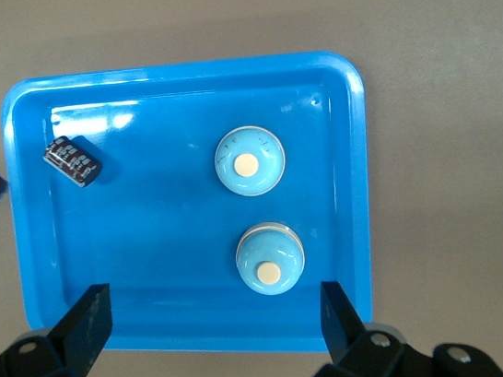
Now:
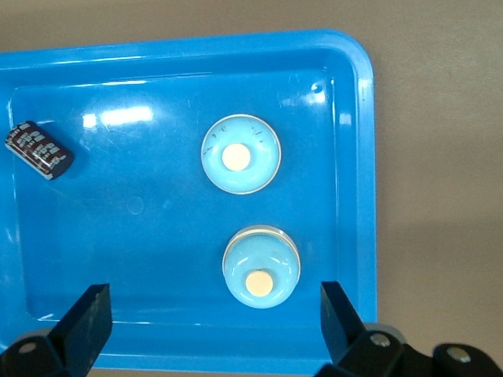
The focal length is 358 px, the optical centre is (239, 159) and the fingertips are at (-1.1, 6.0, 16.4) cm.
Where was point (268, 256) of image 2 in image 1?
[276, 249]
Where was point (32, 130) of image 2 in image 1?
[66, 144]
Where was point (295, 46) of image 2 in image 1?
[295, 66]
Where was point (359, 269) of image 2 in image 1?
[356, 261]
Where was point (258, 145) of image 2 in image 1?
[265, 153]
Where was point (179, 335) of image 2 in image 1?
[197, 319]
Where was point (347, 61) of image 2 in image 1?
[341, 79]
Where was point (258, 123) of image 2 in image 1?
[264, 134]
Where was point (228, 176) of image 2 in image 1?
[240, 181]
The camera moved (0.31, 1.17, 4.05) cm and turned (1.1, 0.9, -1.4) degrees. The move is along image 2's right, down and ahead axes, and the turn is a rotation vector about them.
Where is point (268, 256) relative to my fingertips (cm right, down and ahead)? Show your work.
Same point in image 1: (276, 249)
Lens distortion: small
Corrected for the turn = (276, 249) rotated by (-1.1, -0.9, 1.4) degrees = (268, 257)
Disparity in y = 257 − 256 = 1 px, too small to triangulate
Depth by eye ≈ 26.6 cm
Right of the camera = (x − centre x) × depth ÷ focal length = (268 − 239) × 26.6 ÷ 358 = 2.2 cm
Down from the camera = (y − centre y) × depth ÷ focal length = (256 − 159) × 26.6 ÷ 358 = 7.2 cm
Offset = (right, down, depth) − fingertips = (2.2, 7.2, 26.6) − (-1.1, 6.0, 16.4) = (3.3, 1.2, 10.2) cm
Between the fingers? no
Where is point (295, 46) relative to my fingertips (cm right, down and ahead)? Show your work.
Same point in image 1: (295, 66)
Lens distortion: small
Corrected for the turn = (295, 66) rotated by (-1.1, -0.9, 1.4) degrees = (291, 75)
Disparity in y = 75 − 46 = 29 px
Pixels from centre = 75 − 159 = -84 px
Depth = (focal length × move down − pixels from centre × move ahead) ÷ disparity = (358 × 1.17 − (-84) × 4.05) ÷ 29 = (418.86 − (-340.2)) ÷ 29 = 759.06 ÷ 29 = 26.2 cm
Right of the camera = (x − centre x) × depth ÷ focal length = (295 − 239) × 26.2 ÷ 358 = 4.1 cm
Down from the camera = (y − centre y) × depth ÷ focal length = (46 − 159) × 26.2 ÷ 358 = -8.3 cm
Offset = (right, down, depth) − fingertips = (4.1, -8.3, 26.2) − (-1.1, 6.0, 16.4) = (5.2, -14.3, 9.8) cm
Between the fingers? no
